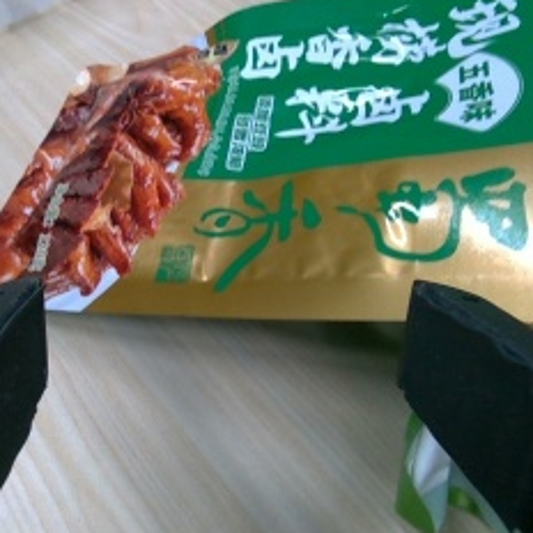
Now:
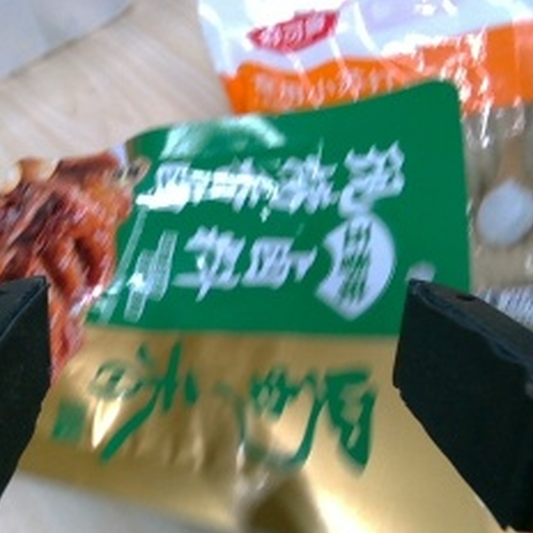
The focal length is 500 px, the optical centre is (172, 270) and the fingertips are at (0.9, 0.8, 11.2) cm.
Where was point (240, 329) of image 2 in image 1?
[357, 161]
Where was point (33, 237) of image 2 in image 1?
[115, 117]
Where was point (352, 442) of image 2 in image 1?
[505, 227]
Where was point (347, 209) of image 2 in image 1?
[459, 52]
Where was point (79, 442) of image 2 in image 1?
[188, 280]
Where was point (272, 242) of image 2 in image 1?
[378, 90]
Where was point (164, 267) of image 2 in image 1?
[263, 125]
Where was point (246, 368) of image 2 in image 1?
[371, 190]
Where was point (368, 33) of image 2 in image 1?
out of view
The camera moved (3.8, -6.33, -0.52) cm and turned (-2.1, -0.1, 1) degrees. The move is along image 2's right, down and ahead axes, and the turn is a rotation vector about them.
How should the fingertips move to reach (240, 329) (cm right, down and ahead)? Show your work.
In image 1: (357, 161)
Lens distortion: small
Without the rotation = (357, 161) rotated by (2.1, 0.1, -1) degrees = (358, 138)
Disparity in y = 138 - 329 = -191 px
Pixels from centre = 138 - 270 = -132 px
Depth = (focal length * move down - pixels from centre * move ahead) / disparity = (500 * (-6.33) - (-132) * (-0.52)) / (-191) = (-3165 - 68.64) / (-191) = -3233.64 / (-191) = 16.9 cm
Right of the camera = (x - centre x) * depth / focal length = (240 - 172) * 16.9 / 500 = 2.3 cm
Down from the camera = (y - centre y) * depth / focal length = (329 - 270) * 16.9 / 500 = 2.0 cm
From the fingertips = (right, down, depth) - fingertips = (2.3, 2.0, 16.9) - (0.9, 0.8, 11.2) = (1.4, 1.2, 5.7) cm
Between the fingers? no
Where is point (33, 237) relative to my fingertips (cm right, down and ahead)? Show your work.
In image 1: (115, 117)
Lens distortion: small
Without the rotation = (115, 117) rotated by (2.1, 0.1, -1) degrees = (112, 98)
Disparity in y = 98 - 237 = -139 px
Pixels from centre = 98 - 270 = -172 px
Depth = (focal length * move down - pixels from centre * move ahead) / disparity = (500 * (-6.33) - (-172) * (-0.52)) / (-139) = (-3165 - 89.44) / (-139) = -3254.44 / (-139) = 23.4 cm
Right of the camera = (x - centre x) * depth / focal length = (33 - 172) * 23.4 / 500 = -6.5 cm
Down from the camera = (y - centre y) * depth / focal length = (237 - 270) * 23.4 / 500 = -1.5 cm
From the fingertips = (right, down, depth) - fingertips = (-6.5, -1.5, 23.4) - (0.9, 0.8, 11.2) = (-7.4, -2.3, 12.2) cm
Between the fingers? no
